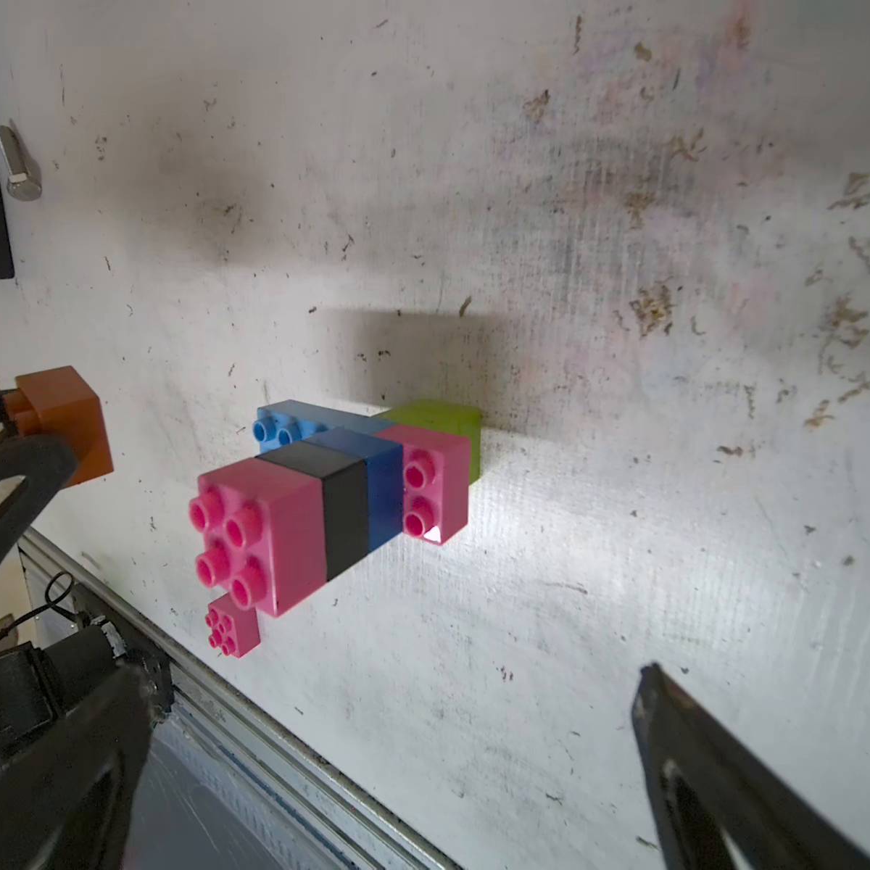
Question: In this image, how far are the gripper's fingertips from the loose pink brick at (x=232, y=624)?
a: 169 mm b: 278 mm c: 103 mm
Answer: b

